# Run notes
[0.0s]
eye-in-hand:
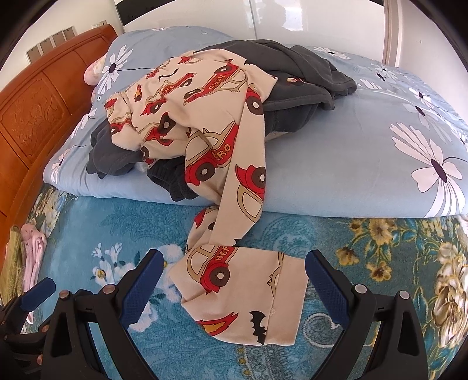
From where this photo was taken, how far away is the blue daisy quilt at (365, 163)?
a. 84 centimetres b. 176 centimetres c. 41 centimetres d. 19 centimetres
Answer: d
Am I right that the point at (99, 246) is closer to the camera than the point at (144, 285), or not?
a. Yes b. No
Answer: b
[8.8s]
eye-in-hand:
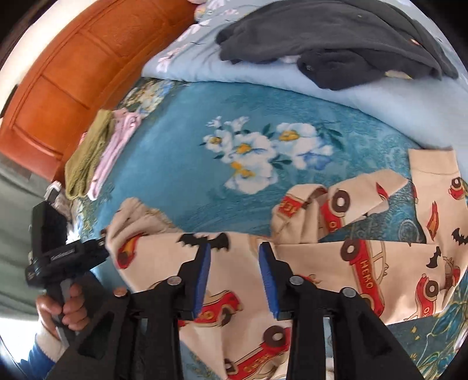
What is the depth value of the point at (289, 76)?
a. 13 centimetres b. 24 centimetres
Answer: b
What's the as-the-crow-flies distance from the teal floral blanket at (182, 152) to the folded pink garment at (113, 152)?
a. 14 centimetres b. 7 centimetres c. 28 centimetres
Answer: c
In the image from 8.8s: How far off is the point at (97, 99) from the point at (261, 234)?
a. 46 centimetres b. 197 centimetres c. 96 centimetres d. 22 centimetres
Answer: c
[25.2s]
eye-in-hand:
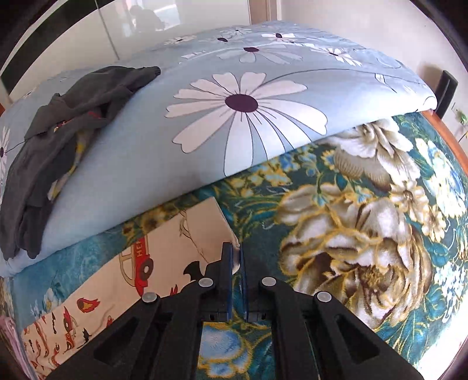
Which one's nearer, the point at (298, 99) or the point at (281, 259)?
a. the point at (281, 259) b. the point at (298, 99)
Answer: a
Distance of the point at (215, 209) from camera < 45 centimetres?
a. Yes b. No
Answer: a
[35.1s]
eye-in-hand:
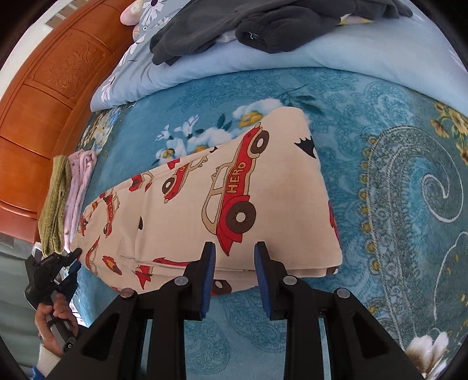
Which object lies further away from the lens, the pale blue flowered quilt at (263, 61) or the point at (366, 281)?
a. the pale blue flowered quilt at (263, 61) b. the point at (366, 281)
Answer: a
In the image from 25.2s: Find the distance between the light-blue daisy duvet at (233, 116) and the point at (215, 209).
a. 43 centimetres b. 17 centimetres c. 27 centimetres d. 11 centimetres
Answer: d
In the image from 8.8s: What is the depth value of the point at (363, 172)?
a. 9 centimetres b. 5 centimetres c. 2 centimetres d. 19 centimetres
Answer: d
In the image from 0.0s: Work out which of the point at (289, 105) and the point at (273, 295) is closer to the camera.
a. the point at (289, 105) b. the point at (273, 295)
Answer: b
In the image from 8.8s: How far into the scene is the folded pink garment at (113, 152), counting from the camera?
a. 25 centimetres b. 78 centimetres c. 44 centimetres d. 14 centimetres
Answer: c
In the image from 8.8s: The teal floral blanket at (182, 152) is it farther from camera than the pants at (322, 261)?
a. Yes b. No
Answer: a
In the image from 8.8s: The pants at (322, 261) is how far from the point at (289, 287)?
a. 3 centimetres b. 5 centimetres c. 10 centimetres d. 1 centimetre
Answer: c
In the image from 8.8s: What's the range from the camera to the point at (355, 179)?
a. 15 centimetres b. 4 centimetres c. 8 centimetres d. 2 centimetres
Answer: a
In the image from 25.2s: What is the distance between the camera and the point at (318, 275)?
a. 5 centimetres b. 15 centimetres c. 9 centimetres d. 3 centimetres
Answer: b
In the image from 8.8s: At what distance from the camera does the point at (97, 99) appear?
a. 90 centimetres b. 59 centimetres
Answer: b
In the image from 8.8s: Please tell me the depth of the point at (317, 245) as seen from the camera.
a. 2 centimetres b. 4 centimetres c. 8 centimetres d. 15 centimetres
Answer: d
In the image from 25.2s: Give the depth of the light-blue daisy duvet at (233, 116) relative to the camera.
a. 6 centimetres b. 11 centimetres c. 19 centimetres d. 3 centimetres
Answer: c
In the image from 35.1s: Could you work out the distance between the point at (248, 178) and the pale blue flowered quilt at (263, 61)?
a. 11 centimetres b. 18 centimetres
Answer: b
